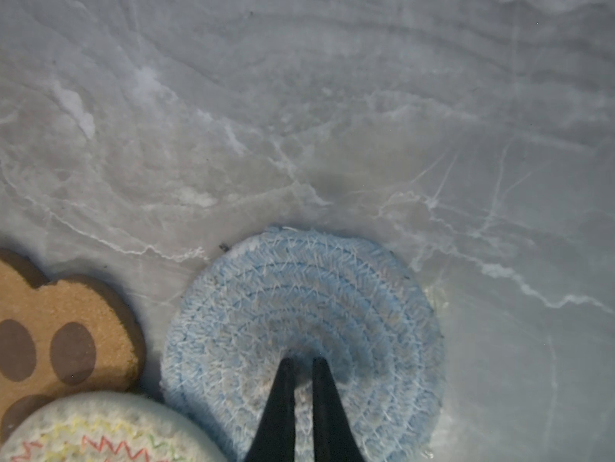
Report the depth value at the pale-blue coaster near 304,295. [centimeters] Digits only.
9.6
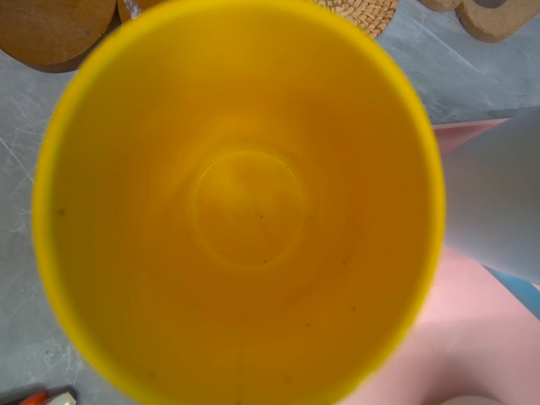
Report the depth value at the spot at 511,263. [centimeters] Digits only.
11.0
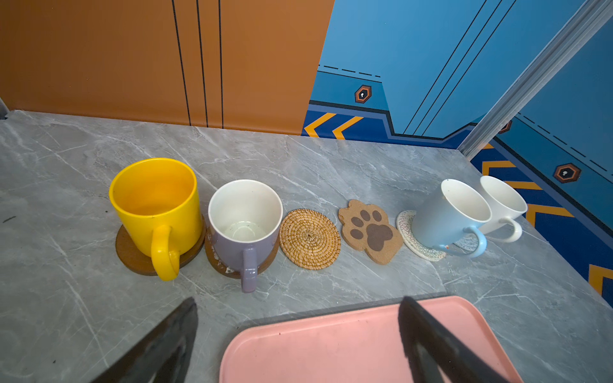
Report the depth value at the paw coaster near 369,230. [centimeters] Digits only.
39.6
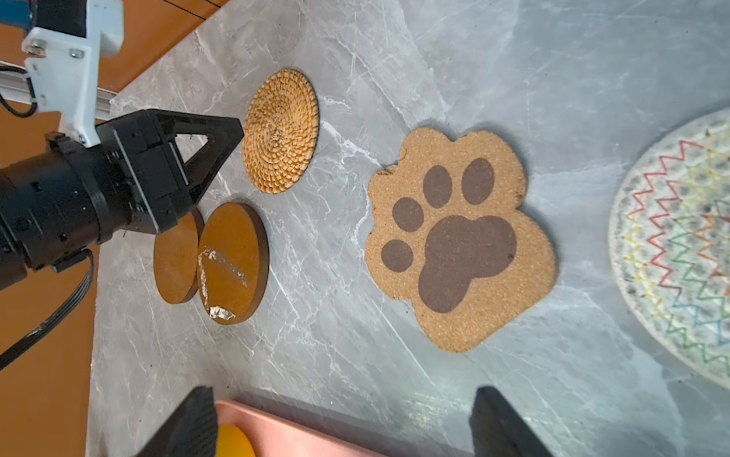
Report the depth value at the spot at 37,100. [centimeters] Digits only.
22.6
